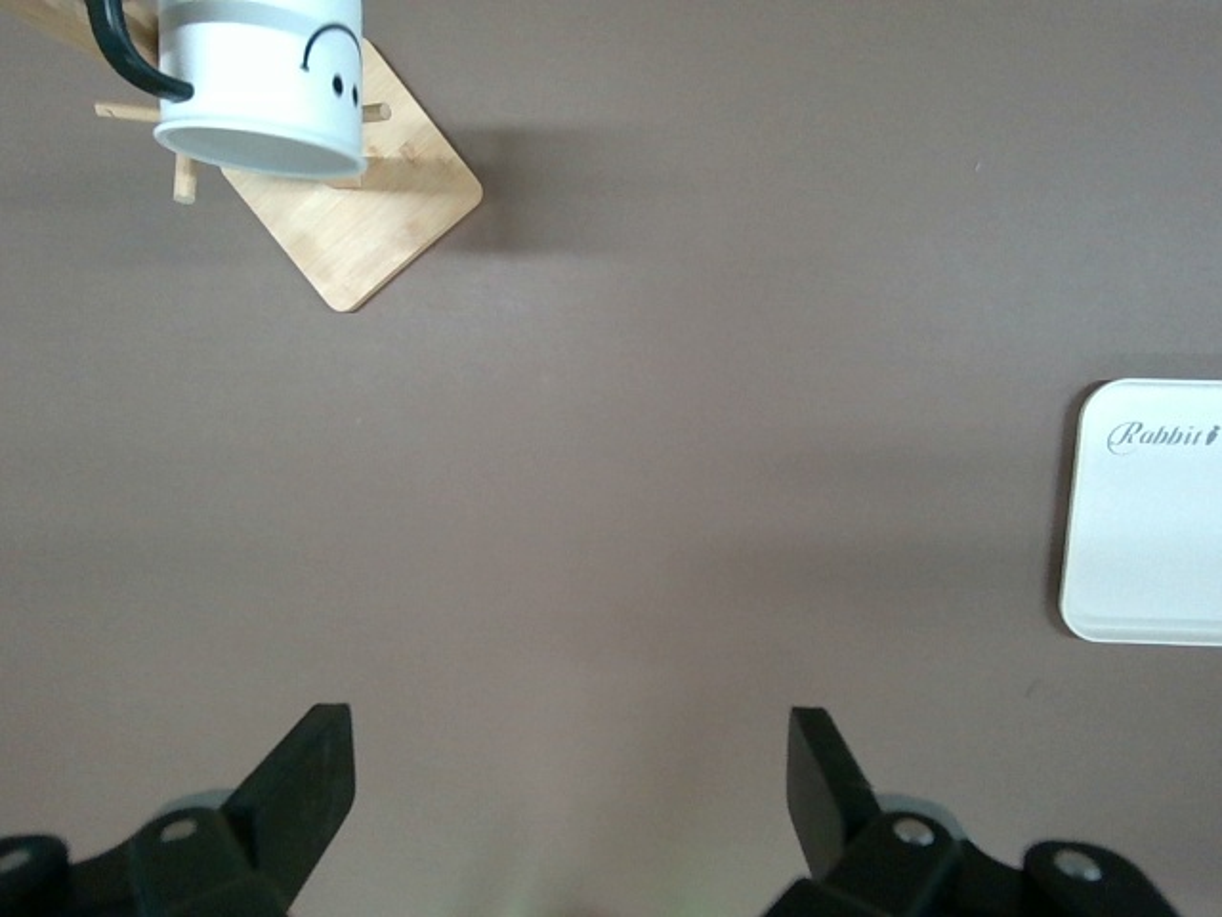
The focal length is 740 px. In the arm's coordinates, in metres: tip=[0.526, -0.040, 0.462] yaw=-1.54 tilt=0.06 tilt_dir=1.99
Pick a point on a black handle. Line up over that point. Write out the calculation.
Black handle: at (138, 75)
Where the gripper would land: (633, 479)
Error right in the image: about -0.188 m
Error up in the image: about 0.209 m
Image right, in the arm's axes = (cos(yaw), sin(yaw)) = (cos(-1.54), sin(-1.54)) = (0.031, -1.000)
Image up, in the arm's axes = (-sin(yaw), cos(yaw)) = (1.000, 0.031)
Move = error right * image right + error up * image up = -0.188 * (0.031, -1.000) + 0.209 * (1.000, 0.031) = (0.203, 0.194) m
Goal = tip + move = (0.526, -0.040) + (0.203, 0.194) = (0.729, 0.154) m
Distance to move = sqrt(0.203^2 + 0.194^2) = 0.281 m
Lined up before moving (within 0.02 m)? 0.281 >= 0.02, so no
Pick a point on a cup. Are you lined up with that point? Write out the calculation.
Cup: at (256, 85)
Where the gripper would land: (633, 479)
Error right in the image: about -0.149 m
Error up in the image: about 0.211 m
Image right, in the arm's axes = (cos(yaw), sin(yaw)) = (cos(-1.54), sin(-1.54)) = (0.031, -1.000)
Image up, in the arm's axes = (-sin(yaw), cos(yaw)) = (1.000, 0.031)
Move = error right * image right + error up * image up = -0.149 * (0.031, -1.000) + 0.211 * (1.000, 0.031) = (0.206, 0.156) m
Goal = tip + move = (0.526, -0.040) + (0.206, 0.156) = (0.732, 0.116) m
Distance to move = sqrt(0.206^2 + 0.156^2) = 0.258 m
Lined up (within 0.02 m)? 0.258 >= 0.02, so no
